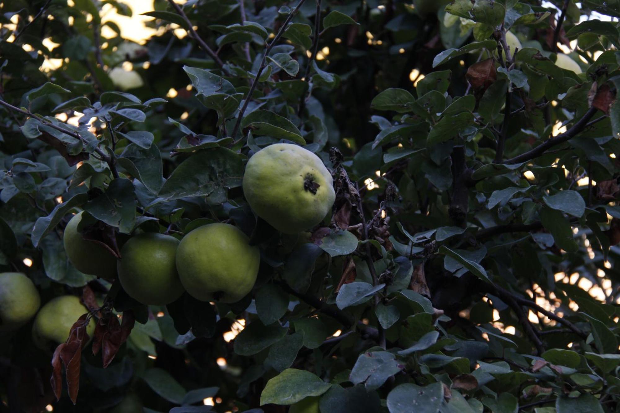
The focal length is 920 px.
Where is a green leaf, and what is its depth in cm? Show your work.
Location: (204, 175)
Edge pixels: (159, 191), (241, 161)
Apparent span = √((241 − 159)² + (191 − 161)²) = 87 px
True span ≈ 7.6 cm
Distance from the camera = focal length × true span ÷ apparent span = 920 × 7.6 ÷ 87 = 80.4 cm
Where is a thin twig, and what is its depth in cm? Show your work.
Location: (370, 266)
Edge pixels: (356, 184), (383, 348)
Apparent span = √((383 − 356)² + (348 − 184)²) = 166 px
True span ≈ 15.5 cm
Distance from the camera = focal length × true span ÷ apparent span = 920 × 15.5 ÷ 166 = 85.9 cm
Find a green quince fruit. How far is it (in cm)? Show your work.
Location: (288, 187)
Edge pixels: (251, 157), (324, 217)
Apparent span = √((324 − 251)² + (217 − 157)²) = 94 px
True span ≈ 7.9 cm
Distance from the camera = focal length × true span ÷ apparent span = 920 × 7.9 ÷ 94 = 77.3 cm
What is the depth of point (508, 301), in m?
0.99
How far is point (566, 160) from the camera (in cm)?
95.5
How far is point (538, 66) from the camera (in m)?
0.92
